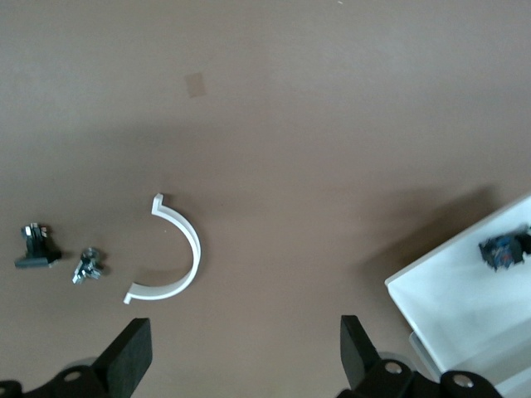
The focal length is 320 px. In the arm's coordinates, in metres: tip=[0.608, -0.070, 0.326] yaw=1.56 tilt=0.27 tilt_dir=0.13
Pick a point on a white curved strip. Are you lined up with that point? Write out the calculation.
White curved strip: at (138, 292)
Where the gripper would land: (251, 167)
Gap right in the image ≈ -0.192 m
Gap up in the image ≈ -0.200 m
Image right, in the arm's axes = (cos(yaw), sin(yaw)) = (cos(1.56), sin(1.56)) = (0.011, 1.000)
Image up, in the arm's axes = (-sin(yaw), cos(yaw)) = (-1.000, 0.011)
Move = gap right × image right + gap up × image up = -0.192 × (0.011, 1.000) + (-0.200) × (-1.000, 0.011) = (0.198, -0.194) m
Goal = tip + move = (0.608, -0.070) + (0.198, -0.194) = (0.806, -0.264) m
Length of the move = √(0.198² + (-0.194)²) = 0.277 m
Lined up (within 0.02 m)? 0.277 ≥ 0.02, so no
